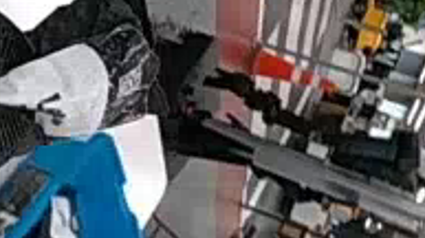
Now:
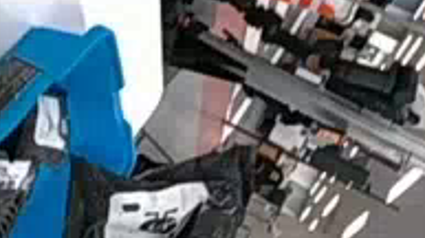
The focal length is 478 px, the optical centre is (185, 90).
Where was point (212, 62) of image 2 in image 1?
[219, 147]
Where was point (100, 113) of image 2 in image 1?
[107, 207]
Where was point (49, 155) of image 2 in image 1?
out of view
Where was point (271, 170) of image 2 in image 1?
out of view
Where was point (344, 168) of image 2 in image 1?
out of view
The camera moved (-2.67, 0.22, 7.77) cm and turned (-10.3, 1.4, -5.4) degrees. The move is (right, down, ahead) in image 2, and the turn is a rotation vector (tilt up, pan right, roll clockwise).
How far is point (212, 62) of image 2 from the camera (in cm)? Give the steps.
In image 1: (219, 147)
Lens distortion: small
With the camera's turn undone = (219, 147) rotated by (10.3, -1.4, 5.4) degrees = (206, 63)
Shift in x = 206 - 212 = -6 px, too small to triangulate
Depth ~ 204.2 cm
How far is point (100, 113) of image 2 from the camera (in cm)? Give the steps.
In image 1: (107, 207)
Lens distortion: small
With the camera's turn undone = (107, 207) rotated by (10.3, -1.4, 5.4) degrees = (91, 111)
Shift in x = 91 - 100 = -9 px, too small to triangulate
Depth ~ 56.9 cm
